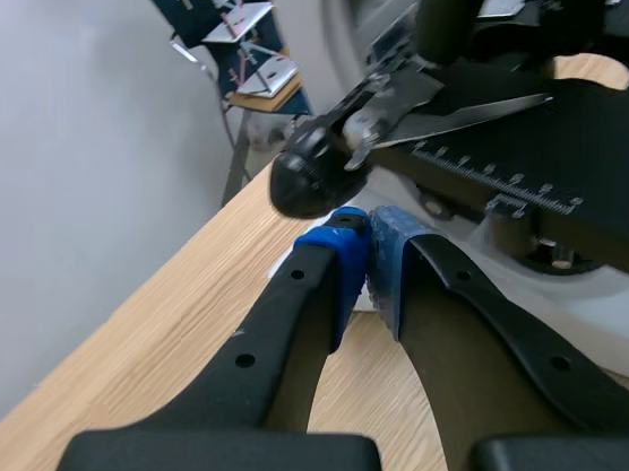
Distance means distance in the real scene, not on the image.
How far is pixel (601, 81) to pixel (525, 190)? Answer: 0.34 m
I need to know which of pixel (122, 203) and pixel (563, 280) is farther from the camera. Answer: pixel (122, 203)
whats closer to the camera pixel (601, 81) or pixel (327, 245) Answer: pixel (327, 245)
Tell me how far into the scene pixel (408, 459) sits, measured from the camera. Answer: 0.28 m
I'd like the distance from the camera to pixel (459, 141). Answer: 0.16 m
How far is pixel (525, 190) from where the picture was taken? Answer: 0.14 m
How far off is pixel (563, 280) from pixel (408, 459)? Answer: 0.15 m
